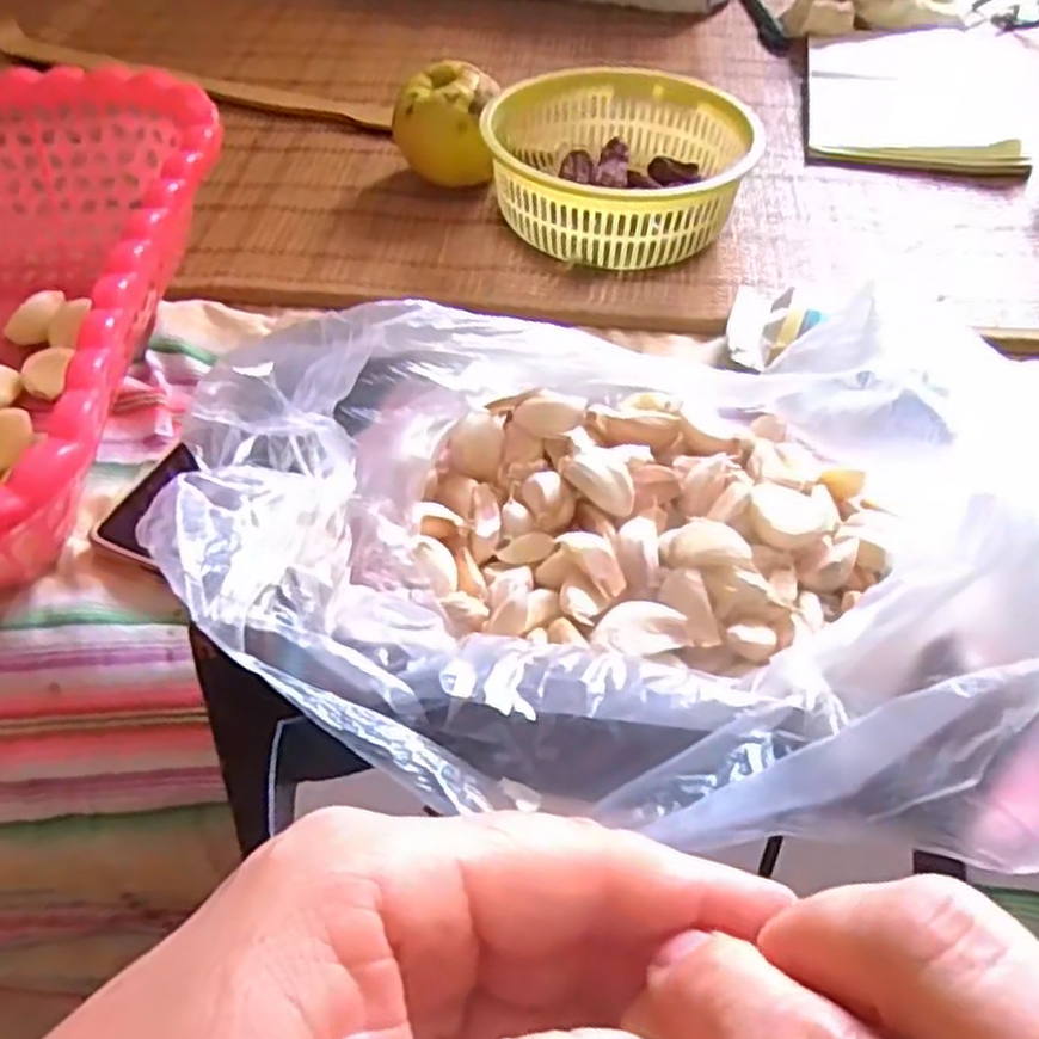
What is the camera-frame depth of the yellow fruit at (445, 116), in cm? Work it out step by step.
Edges: (448, 60), (448, 188)
Actual span across the view ≈ 7.6 cm
Apparent span = 188 - 60 = 128 px
Focal length ≈ 900 px
Depth = focal length * actual span / apparent span = 900 * 7.6 / 128 = 53.4 cm
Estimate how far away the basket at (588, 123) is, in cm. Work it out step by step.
Edges: (481, 137), (764, 137)
Actual span across the view ≈ 16.6 cm
Apparent span = 764 - 481 = 283 px
Depth = focal length * actual span / apparent span = 900 * 16.6 / 283 = 52.8 cm
